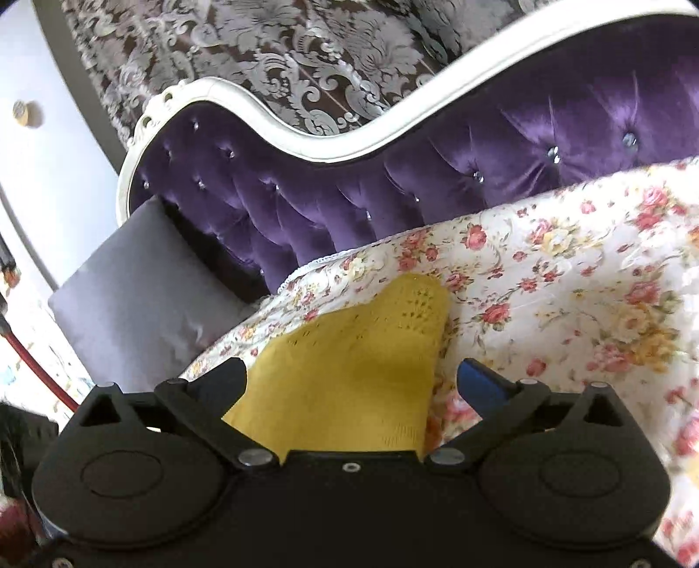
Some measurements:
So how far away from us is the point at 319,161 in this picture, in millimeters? It's roughly 500 mm from the lens.
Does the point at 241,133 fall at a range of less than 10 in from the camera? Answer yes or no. no
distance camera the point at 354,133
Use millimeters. It's roughly 438 mm from the lens.
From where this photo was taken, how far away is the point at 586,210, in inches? Maybe 8.1 in.
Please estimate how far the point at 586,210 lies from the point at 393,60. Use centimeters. Looks like 29.0 cm.
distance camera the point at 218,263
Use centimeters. 63.7 cm.
